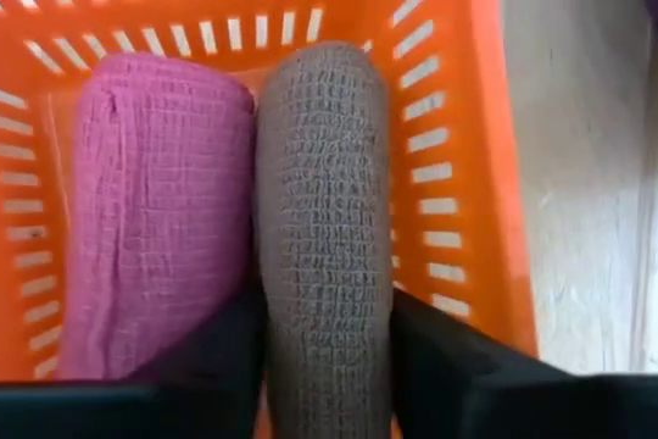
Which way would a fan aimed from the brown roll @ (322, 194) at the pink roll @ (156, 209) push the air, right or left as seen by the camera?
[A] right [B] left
B
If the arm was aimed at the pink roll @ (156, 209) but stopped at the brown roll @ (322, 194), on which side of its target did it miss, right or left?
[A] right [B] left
A
